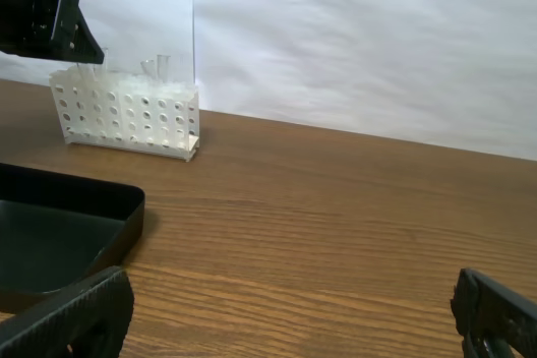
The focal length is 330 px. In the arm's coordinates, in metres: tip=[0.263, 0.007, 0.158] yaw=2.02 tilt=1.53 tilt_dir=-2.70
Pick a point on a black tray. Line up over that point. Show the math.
Black tray: pixel (56, 223)
Where the gripper would land: below the image
Error right in the image ≈ -0.224 m
Error up in the image ≈ 0.194 m
Image right, in the arm's axes = (cos(yaw), sin(yaw)) = (cos(2.02), sin(2.02)) = (-0.434, 0.901)
Image up, in the arm's axes = (-sin(yaw), cos(yaw)) = (-0.901, -0.434)
Move = error right * image right + error up * image up = -0.224 * (-0.434, 0.901) + 0.194 * (-0.901, -0.434) = (-0.078, -0.286) m
New position = tip + move = (0.263, 0.007) + (-0.078, -0.286) = (0.185, -0.279) m
Length of the move = sqrt((-0.078)^2 + (-0.286)^2) = 0.296 m
Lined up before moving (within 0.02 m)? 0.296 >= 0.02, so no
